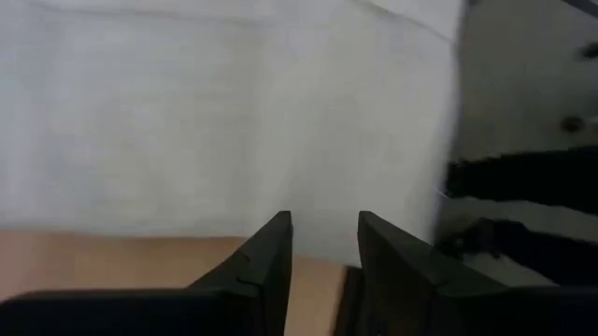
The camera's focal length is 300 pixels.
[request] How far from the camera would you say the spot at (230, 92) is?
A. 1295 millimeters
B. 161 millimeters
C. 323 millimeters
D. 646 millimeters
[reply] B.
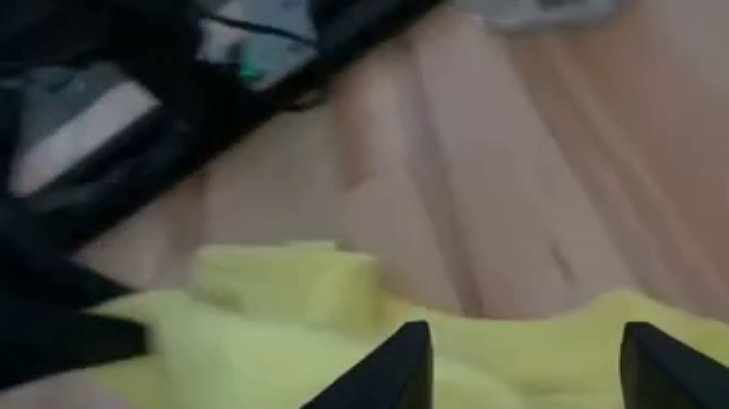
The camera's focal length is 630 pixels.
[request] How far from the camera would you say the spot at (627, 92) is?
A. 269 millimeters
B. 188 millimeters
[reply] A.
